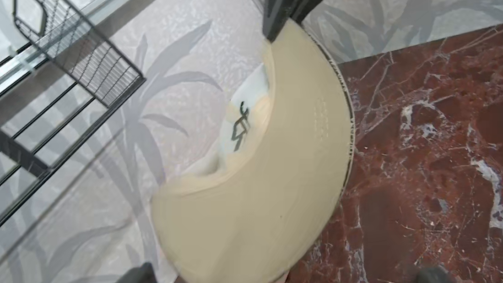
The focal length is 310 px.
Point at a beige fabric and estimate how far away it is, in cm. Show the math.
Position in the image: (240, 220)
Edges: (186, 281), (340, 77)
Size in the image = √((340 - 186)² + (281 - 77)²) = 256 px
Physical size ≈ 15.9 cm
Depth = focal length · physical size / size in the image = 310 · 15.9 / 256 = 19.3 cm
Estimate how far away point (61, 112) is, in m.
0.473
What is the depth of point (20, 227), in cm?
43.4
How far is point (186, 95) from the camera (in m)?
0.636
